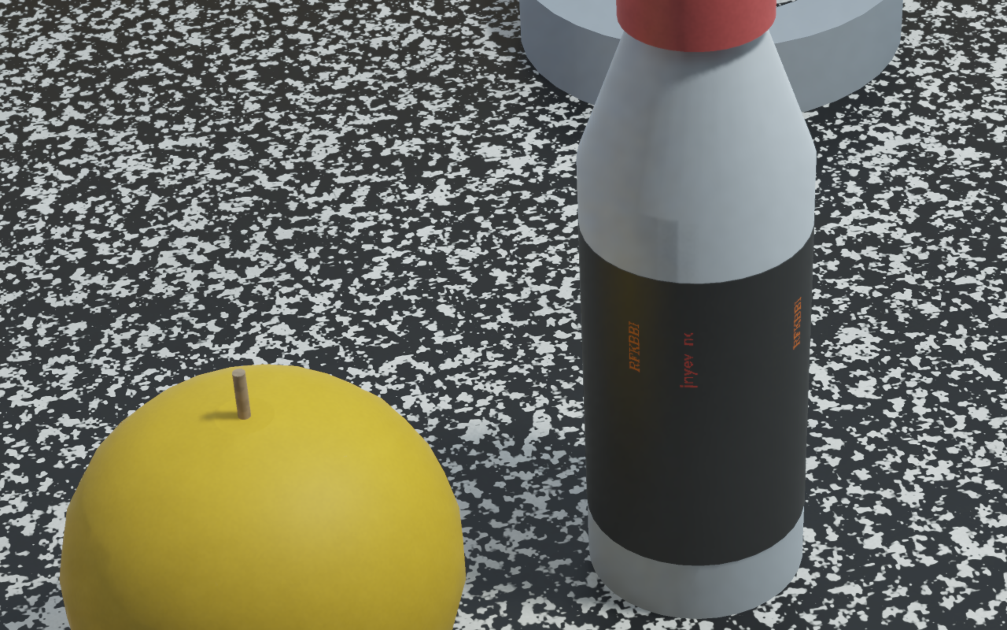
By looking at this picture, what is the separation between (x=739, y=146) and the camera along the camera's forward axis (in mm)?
451

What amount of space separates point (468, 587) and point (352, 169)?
176 millimetres

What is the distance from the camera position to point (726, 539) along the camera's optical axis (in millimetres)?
500

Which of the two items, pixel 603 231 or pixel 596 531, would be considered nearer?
pixel 603 231

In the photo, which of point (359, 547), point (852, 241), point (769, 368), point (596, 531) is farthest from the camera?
point (852, 241)

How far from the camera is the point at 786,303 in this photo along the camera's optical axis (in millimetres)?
473

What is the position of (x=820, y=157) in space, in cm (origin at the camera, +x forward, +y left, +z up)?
(65.9, -8.7, 4.3)

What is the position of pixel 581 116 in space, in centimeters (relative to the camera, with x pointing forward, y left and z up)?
(68.2, -2.2, 5.6)

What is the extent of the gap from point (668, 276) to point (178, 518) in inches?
4.07

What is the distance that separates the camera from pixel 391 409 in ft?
1.56

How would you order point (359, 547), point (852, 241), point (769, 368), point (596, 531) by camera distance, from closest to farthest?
point (359, 547) < point (769, 368) < point (596, 531) < point (852, 241)

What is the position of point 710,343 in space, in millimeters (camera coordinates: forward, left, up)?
(470, -40, -6)

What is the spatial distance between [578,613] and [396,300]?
126mm

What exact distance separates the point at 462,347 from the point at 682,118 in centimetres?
15.9

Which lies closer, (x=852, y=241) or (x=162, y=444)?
(x=162, y=444)

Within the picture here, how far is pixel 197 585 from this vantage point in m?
0.44

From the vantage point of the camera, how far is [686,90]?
17.60 inches

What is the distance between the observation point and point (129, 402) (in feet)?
1.91

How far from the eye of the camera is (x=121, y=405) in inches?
22.92

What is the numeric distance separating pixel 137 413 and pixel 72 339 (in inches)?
5.57

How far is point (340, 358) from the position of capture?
59.4 centimetres

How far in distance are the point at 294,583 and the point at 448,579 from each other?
0.04 m
